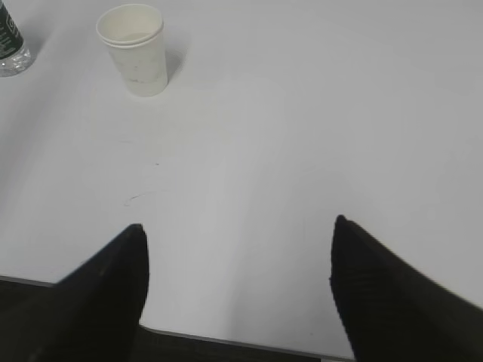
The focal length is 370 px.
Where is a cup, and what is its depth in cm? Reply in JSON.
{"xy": [137, 51], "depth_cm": 38.6}
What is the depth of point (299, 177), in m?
0.389
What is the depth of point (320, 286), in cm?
32.7
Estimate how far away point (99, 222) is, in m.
0.360
